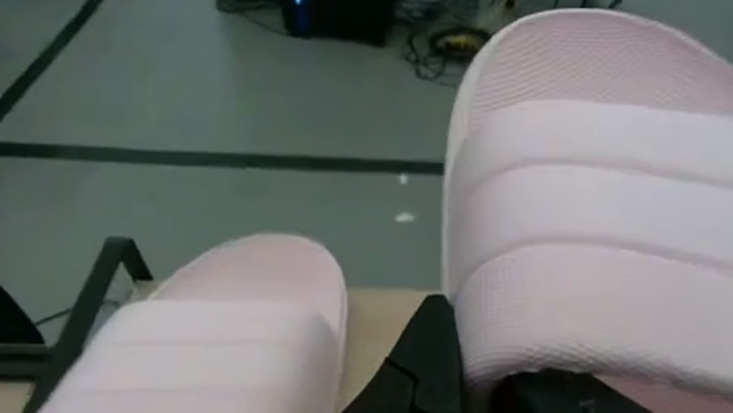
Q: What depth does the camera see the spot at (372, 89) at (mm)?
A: 2126mm
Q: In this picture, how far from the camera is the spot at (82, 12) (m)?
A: 2.525m
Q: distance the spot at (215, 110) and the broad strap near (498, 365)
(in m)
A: 2.085m
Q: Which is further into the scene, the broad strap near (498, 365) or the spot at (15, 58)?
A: The spot at (15, 58)
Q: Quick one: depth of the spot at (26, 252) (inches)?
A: 62.2in
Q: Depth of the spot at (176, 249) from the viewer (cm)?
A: 158.7cm
